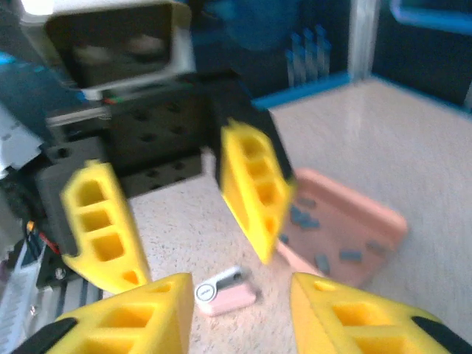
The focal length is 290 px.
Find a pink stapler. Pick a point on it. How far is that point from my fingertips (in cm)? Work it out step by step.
Where the fingertips would meet: at (241, 287), depth ≈ 9.3 cm
Pink stapler: at (226, 289), depth ≈ 32.7 cm
Forward = object depth − fingertip depth = 32.7 − 9.3 = 23.4 cm
Right of the fingertips ≈ -1.4 cm
Down from the fingertips ≈ 9.0 cm
Straight-line distance = √(forward² + right² + down²) = √(23.4² + (-1.4)² + 9.0²) = 25.1 cm
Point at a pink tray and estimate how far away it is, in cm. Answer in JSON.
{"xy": [383, 221], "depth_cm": 36.3}
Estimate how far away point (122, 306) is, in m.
0.07
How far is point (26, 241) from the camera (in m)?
0.46
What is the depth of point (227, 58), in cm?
71.2
